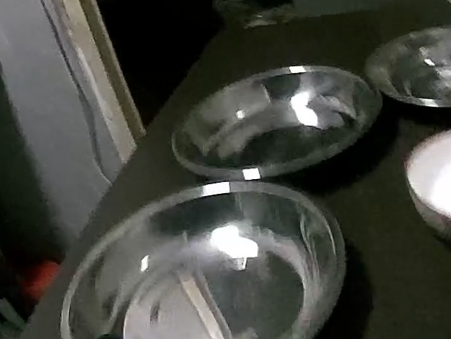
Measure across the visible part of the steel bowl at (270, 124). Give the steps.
True span ≈ 16.2 cm
Edge pixels: (176, 156), (374, 90)
Span in pixels = √((374 - 176)² + (156 - 90)²) = 209 px
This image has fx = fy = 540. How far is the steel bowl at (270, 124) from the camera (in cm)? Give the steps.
Distance from the camera = focal length × true span / span in pixels = 540 × 16.2 / 209 = 41.9 cm
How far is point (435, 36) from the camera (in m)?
0.48
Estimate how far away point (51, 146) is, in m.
1.11
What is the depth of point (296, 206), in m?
0.31
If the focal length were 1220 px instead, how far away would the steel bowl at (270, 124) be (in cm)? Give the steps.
Distance from the camera = focal length × true span / span in pixels = 1220 × 16.2 / 209 = 94.6 cm
